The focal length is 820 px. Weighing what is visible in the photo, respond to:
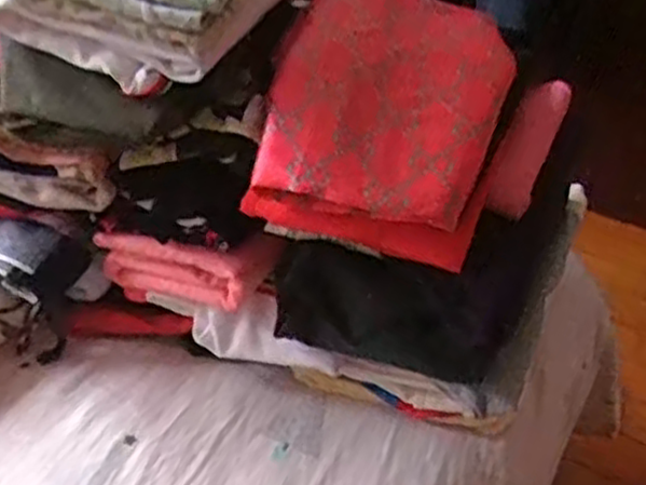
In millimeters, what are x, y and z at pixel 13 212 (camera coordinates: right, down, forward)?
(-274, -27, 733)

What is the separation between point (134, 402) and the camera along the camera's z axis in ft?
2.33

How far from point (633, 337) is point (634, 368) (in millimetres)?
63

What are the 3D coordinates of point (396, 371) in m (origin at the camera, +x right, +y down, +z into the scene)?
(0.064, 0.112, 0.715)

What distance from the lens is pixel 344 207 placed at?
58.8 cm

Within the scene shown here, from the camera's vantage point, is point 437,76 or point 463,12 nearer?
point 437,76

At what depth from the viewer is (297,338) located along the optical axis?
0.71m

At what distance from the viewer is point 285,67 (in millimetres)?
626

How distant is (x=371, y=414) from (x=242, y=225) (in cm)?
21.0

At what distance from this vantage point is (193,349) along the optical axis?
760 millimetres

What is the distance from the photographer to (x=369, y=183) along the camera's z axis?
0.59 metres

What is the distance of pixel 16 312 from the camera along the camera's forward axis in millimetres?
746

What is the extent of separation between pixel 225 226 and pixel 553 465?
1.426 feet

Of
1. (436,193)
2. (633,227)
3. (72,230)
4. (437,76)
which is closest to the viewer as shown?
(436,193)

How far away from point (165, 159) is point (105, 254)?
149 millimetres

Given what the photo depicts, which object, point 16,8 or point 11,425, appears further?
point 11,425

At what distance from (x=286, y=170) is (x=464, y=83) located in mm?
174

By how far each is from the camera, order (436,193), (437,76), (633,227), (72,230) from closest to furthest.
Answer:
(436,193), (437,76), (72,230), (633,227)

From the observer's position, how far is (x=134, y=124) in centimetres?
62.4

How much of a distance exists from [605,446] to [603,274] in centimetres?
49.7

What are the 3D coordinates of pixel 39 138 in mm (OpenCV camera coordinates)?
(-220, -81, 640)

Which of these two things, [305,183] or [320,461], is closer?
[305,183]

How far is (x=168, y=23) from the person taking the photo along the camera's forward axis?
1.855 feet
